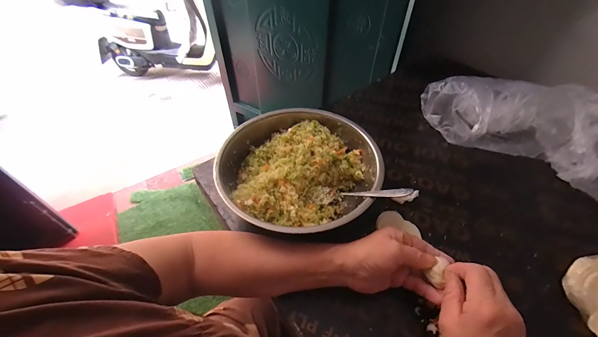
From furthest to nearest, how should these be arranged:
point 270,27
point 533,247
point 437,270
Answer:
point 270,27
point 533,247
point 437,270

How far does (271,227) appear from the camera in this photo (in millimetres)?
325

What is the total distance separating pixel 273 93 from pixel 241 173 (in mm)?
791

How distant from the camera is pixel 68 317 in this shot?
0.18m

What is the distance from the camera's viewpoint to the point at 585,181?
42.7cm

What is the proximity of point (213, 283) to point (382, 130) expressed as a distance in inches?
17.45

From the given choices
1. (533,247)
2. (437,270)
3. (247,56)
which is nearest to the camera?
(437,270)

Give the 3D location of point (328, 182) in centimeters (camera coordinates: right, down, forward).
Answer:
(5.2, 2.5, 46.4)

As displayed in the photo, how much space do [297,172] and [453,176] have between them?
291 millimetres

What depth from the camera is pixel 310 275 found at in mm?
331

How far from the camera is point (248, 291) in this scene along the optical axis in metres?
0.34

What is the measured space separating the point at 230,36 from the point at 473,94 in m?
0.89

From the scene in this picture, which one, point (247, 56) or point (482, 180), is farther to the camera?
point (247, 56)

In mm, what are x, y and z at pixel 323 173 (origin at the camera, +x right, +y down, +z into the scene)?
(43, 9, 456)

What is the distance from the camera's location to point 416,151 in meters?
0.55

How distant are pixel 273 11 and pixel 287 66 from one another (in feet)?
0.57

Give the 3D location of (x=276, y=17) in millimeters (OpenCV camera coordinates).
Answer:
(-71, -470, 833)

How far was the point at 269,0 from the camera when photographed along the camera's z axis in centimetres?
82.9

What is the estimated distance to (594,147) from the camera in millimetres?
454

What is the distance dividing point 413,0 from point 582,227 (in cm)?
54.6

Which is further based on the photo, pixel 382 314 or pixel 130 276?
pixel 382 314

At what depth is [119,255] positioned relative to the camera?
10.09 inches

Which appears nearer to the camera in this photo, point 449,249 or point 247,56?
point 449,249
